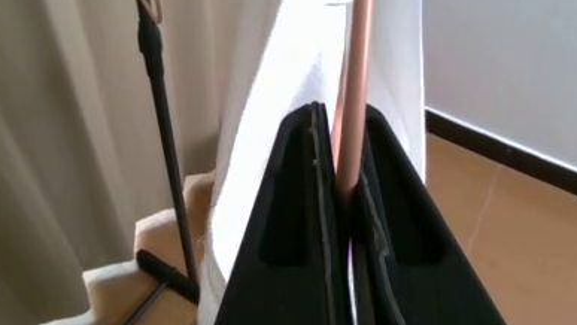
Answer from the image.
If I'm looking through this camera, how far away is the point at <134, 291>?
130.0cm

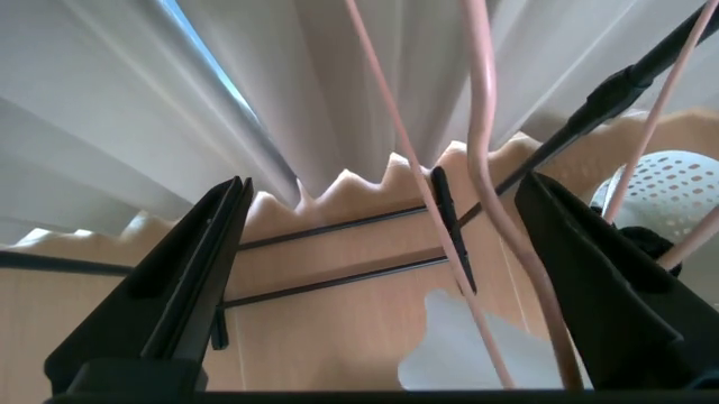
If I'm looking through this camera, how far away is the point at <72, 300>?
111.6cm

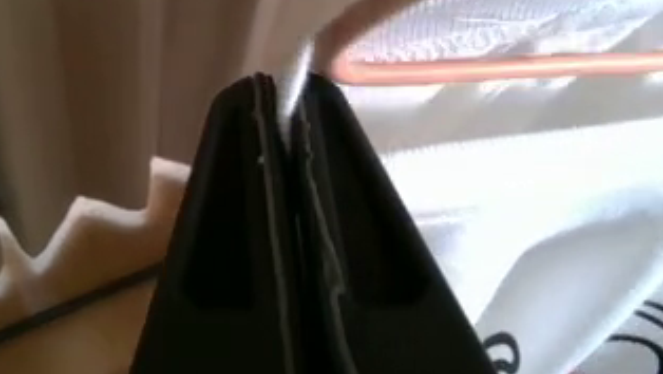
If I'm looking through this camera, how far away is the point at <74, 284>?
113.0cm

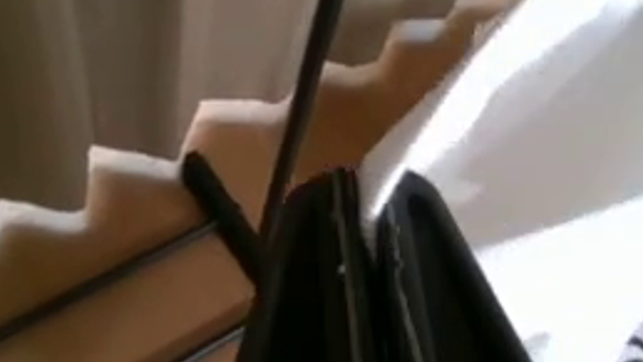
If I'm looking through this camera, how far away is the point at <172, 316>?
114.8cm

